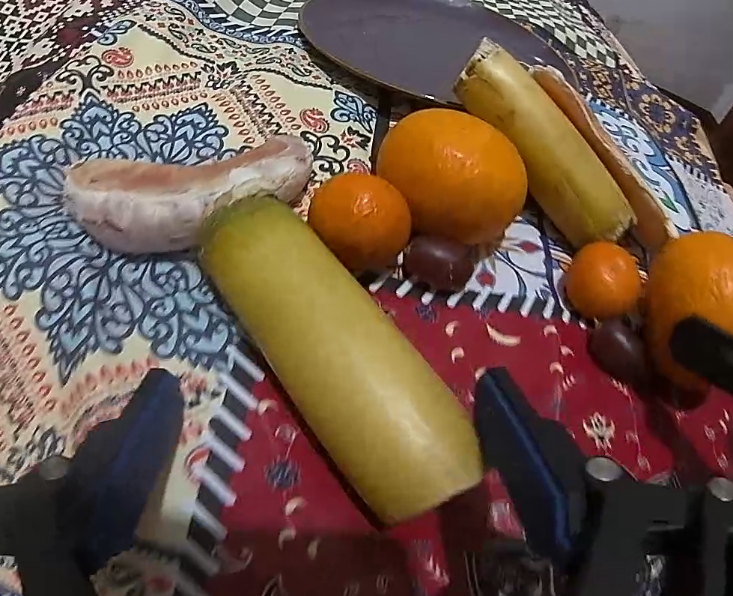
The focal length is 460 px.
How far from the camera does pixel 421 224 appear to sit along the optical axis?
0.17 meters

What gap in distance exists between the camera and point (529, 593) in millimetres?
109

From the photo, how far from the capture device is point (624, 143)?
26.6cm

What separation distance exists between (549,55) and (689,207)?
5.96 inches

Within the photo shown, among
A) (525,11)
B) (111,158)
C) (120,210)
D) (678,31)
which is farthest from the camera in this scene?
(678,31)

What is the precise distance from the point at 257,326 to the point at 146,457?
5.4 cm

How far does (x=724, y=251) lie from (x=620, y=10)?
1802 mm

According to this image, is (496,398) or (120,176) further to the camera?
(120,176)

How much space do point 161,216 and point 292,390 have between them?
0.231ft

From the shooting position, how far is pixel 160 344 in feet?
0.42

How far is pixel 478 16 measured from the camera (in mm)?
313

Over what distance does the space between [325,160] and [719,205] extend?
1.069ft

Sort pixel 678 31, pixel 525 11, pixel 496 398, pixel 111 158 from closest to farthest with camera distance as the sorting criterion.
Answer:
pixel 496 398 → pixel 111 158 → pixel 525 11 → pixel 678 31

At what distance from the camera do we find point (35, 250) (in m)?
0.12

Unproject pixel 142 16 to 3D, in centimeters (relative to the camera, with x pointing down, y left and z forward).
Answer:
(-15.2, 12.0, 19.5)

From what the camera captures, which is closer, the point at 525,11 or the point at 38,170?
the point at 38,170

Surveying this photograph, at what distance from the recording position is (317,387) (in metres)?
0.12

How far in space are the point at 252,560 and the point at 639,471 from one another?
5.27 inches

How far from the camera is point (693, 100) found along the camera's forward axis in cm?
168.0

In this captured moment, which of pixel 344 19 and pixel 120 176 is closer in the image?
pixel 120 176

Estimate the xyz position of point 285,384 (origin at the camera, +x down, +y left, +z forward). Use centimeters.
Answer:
(2.4, 2.2, 12.5)

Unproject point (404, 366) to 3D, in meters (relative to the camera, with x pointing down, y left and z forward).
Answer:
(0.018, -0.010, 0.119)

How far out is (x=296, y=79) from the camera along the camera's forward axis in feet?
0.73
